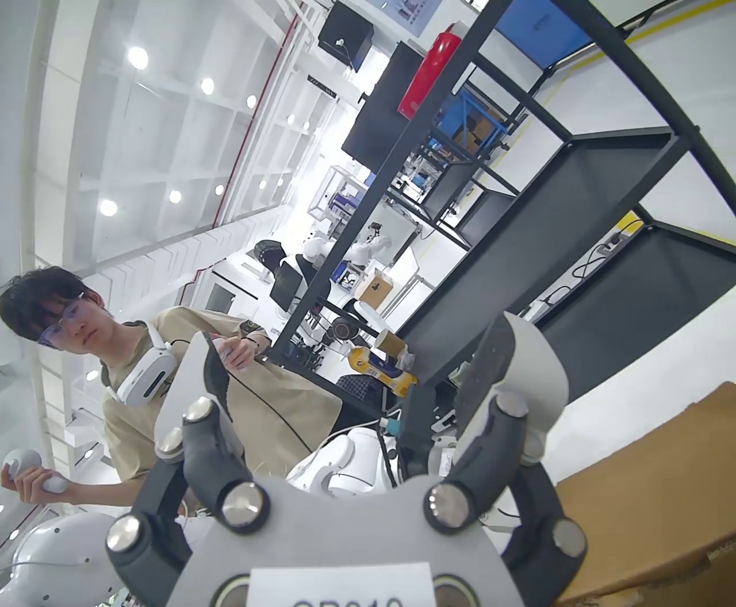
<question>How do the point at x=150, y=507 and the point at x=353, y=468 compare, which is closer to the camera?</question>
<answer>The point at x=150, y=507.</answer>
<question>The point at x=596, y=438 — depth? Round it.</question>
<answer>37 cm.</answer>
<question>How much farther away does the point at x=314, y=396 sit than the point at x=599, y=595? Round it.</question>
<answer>61 cm.</answer>
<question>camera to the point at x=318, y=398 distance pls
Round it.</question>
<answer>79 cm.</answer>
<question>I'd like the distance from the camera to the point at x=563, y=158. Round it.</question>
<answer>65 cm.</answer>
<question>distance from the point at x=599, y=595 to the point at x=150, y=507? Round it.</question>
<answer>29 cm.</answer>
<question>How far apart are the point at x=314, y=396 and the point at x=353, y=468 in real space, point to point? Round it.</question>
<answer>42 cm.</answer>
